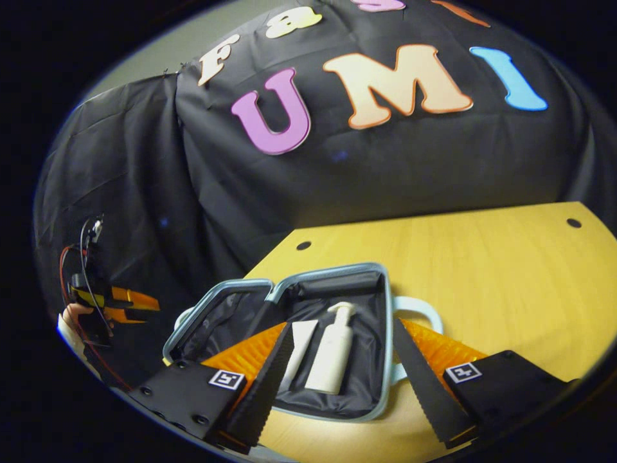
the point at (294, 168) distance to camera - 67.3cm
the point at (238, 159) depth - 72.8cm
the point at (492, 187) depth - 41.0cm
distance from camera to the point at (456, 306) - 26.6cm
the point at (276, 179) distance from viewpoint - 72.7cm
straight-line distance the point at (506, 184) to the point at (492, 187) - 5.4cm
camera depth of the point at (272, 230) - 89.0cm
sensor-to-point at (506, 184) distance - 37.7cm
